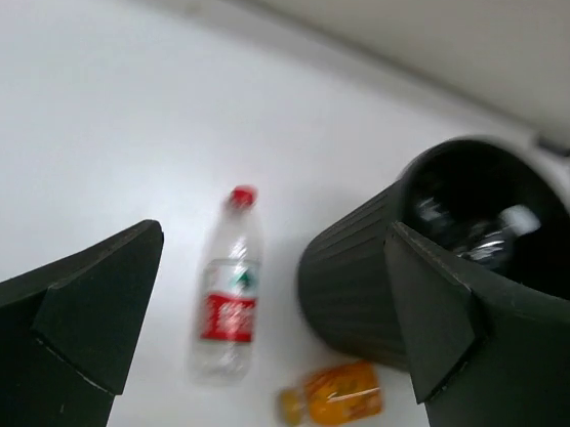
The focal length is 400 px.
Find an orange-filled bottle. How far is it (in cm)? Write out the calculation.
Location: (339, 395)
Edge pixels: (280, 409), (378, 387)
Size in the image = sqrt((378 - 280)^2 + (409 - 387)^2) = 100 px
Physical size: about 12.2 cm
Distance from the camera = focal length * physical size / size in the image = 400 * 12.2 / 100 = 48.8 cm
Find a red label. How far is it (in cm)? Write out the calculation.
Location: (228, 314)
Edge pixels: (205, 315), (252, 321)
Size in the image = sqrt((252 - 205)^2 + (321 - 315)^2) = 47 px
Physical size: about 5.4 cm
Distance from the camera = focal length * physical size / size in the image = 400 * 5.4 / 47 = 46.0 cm
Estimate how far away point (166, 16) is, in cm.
60.6
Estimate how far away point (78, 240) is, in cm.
47.6
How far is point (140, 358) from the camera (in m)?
0.461
